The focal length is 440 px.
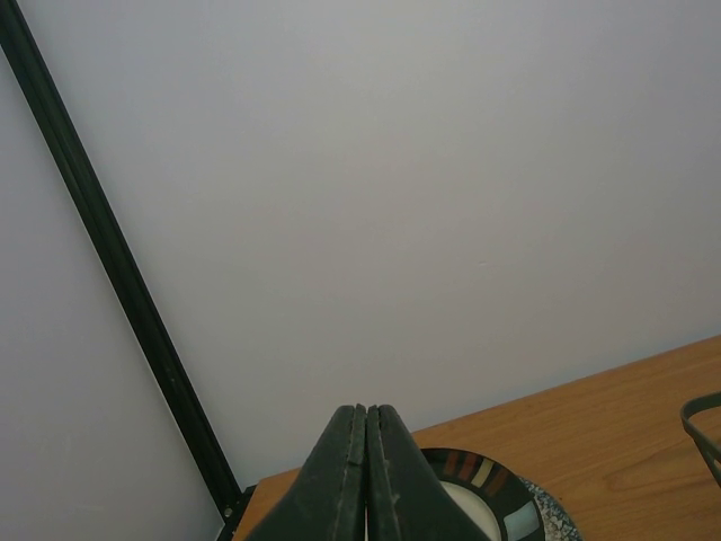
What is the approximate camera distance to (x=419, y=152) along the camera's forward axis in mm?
569

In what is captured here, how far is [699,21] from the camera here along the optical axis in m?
0.52

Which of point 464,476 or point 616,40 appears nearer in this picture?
point 464,476

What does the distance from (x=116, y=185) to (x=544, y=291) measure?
0.60 meters

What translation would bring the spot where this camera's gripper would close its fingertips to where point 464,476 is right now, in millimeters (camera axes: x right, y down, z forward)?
(96, 150, 301)

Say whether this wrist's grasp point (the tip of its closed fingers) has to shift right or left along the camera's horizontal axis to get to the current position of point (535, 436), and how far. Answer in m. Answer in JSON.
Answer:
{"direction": "right", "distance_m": 0.206}

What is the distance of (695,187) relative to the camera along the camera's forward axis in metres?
0.55

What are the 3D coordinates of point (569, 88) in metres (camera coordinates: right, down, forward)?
(0.264, -0.227, 0.542)

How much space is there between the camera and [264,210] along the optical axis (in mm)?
597

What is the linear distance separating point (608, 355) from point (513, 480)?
0.32m

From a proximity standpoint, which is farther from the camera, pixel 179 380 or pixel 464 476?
pixel 179 380

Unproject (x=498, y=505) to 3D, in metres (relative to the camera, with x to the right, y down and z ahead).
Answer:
(0.114, 0.187, 0.350)

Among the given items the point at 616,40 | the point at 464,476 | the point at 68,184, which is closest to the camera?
the point at 464,476

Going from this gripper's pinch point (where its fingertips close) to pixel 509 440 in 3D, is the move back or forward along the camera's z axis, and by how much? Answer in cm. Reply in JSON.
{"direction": "forward", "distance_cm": 42.6}

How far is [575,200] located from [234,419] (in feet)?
1.85

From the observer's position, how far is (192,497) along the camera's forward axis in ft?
1.99

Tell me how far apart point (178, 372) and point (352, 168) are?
0.38m

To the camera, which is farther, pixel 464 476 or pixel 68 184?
pixel 68 184

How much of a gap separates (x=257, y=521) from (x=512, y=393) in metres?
0.38

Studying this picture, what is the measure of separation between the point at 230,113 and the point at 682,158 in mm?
579

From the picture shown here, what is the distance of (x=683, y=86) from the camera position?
532 millimetres

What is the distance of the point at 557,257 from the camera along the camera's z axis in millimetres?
577

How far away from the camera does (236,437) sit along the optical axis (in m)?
0.66

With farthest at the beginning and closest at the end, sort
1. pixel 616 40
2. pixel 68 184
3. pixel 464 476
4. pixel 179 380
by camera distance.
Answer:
pixel 179 380, pixel 68 184, pixel 616 40, pixel 464 476

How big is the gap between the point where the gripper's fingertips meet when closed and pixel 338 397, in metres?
0.55

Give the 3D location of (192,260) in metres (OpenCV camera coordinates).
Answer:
(-0.231, -0.015, 0.616)

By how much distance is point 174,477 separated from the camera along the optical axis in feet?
1.93
